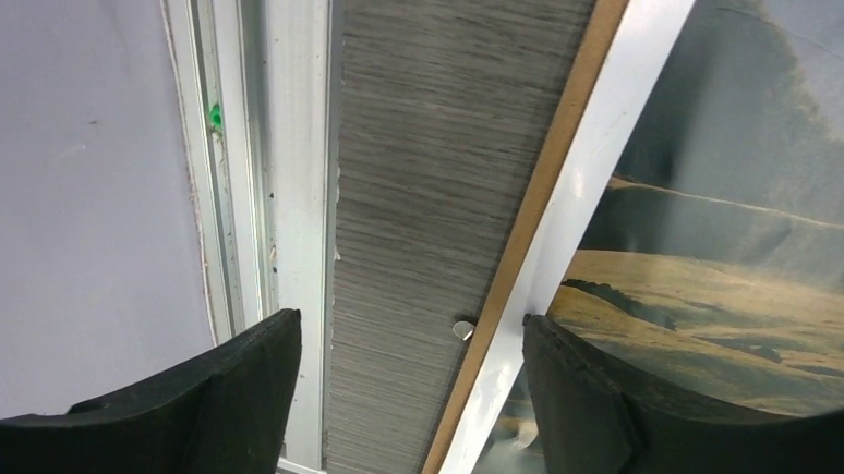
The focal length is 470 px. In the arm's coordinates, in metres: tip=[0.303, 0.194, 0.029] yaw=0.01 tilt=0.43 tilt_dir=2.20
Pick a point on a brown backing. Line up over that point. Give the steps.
Brown backing: at (540, 191)
Where the gripper would land: (423, 296)
Gap right in the picture ≈ 0.034 m
Gap up in the picture ≈ 0.044 m
Picture right, in the arm's axes = (cos(yaw), sin(yaw)) = (cos(0.01), sin(0.01)) = (1.000, 0.010)
Picture up, in the arm's axes = (-sin(yaw), cos(yaw)) = (-0.010, 1.000)
Move = gap right × picture right + gap up × picture up = 0.034 × (1.000, 0.010) + 0.044 × (-0.010, 1.000) = (0.034, 0.044) m
Goal = tip + move = (0.303, 0.194) + (0.034, 0.044) = (0.337, 0.238) m
Length of the move = √(0.034² + 0.044²) = 0.056 m
Lined up before the move (within 0.02 m)? 0.056 ≥ 0.02, so no
